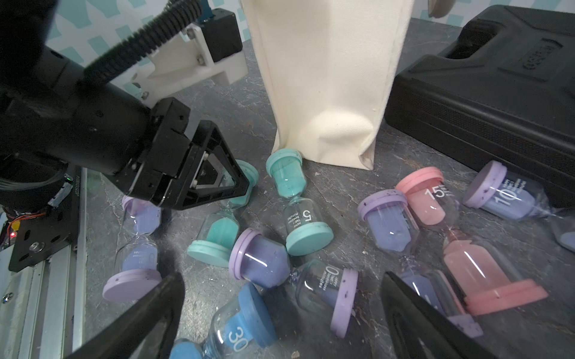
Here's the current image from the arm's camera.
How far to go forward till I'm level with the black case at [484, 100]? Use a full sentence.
The axial distance from the jaws to the black case at [484, 100] is 13.7 centimeters.
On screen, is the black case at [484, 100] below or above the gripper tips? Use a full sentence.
In the frame, the black case at [484, 100] is above the gripper tips.
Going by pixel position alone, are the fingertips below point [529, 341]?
No.
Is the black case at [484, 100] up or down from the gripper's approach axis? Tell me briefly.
The gripper should go up.
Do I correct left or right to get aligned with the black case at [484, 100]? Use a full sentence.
Horizontally, the black case at [484, 100] is offset from the gripper to the right.
